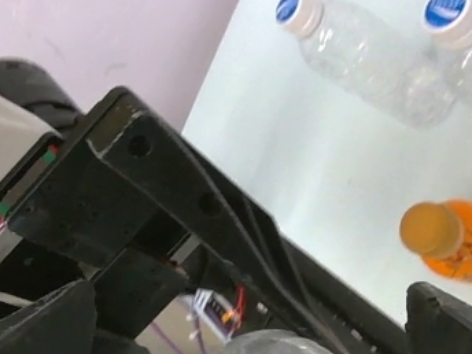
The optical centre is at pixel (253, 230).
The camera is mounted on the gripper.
Query: Hey, could you tell me where the bottle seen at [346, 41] sits relative to the gripper camera? Give me x, y, z in inches, with the axes defined as x right, y down, z forward.
Result: (2.9, -5.8, 16.6)
